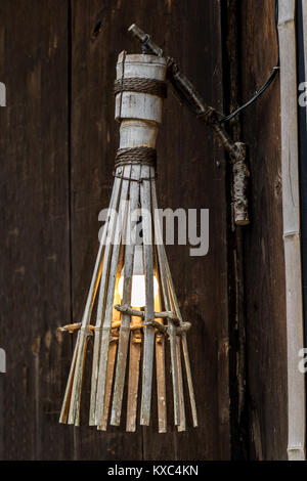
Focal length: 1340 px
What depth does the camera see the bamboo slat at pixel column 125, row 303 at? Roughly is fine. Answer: Roughly 189 cm from the viewpoint.
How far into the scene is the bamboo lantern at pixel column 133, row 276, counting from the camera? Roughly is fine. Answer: Roughly 193 cm from the viewpoint.
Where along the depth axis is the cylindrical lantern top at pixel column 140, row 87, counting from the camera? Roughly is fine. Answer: Approximately 196 cm.
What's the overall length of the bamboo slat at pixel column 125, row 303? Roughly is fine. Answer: 37 cm end to end.
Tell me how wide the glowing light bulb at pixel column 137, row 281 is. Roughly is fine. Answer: Probably around 5 cm.
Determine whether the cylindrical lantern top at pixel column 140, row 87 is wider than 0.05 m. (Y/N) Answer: Y.
